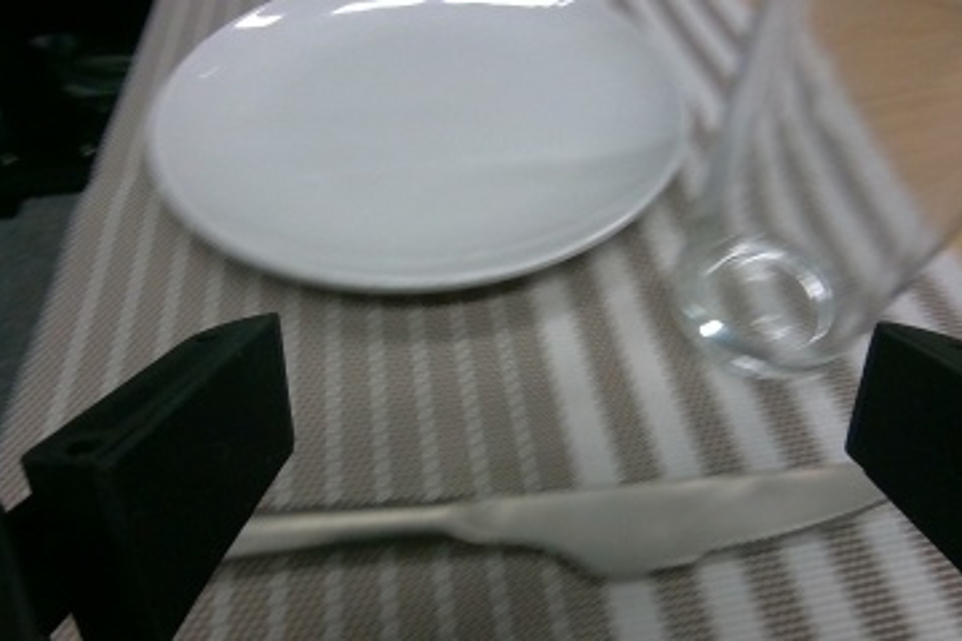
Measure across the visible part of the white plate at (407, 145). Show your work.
Real span ≈ 19.5 cm
Edges: (148, 145), (682, 145)
Span in the image = 682 − 148 = 534 px
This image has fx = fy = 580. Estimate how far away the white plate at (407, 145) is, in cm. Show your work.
Distance = focal length × real span ÷ span in the image = 580 × 19.5 ÷ 534 = 21.2 cm
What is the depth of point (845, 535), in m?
0.15
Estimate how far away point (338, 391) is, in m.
0.17
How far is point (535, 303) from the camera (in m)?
0.19
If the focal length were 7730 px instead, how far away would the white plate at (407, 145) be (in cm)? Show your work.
Distance = focal length × real span ÷ span in the image = 7730 × 19.5 ÷ 534 = 282.3 cm
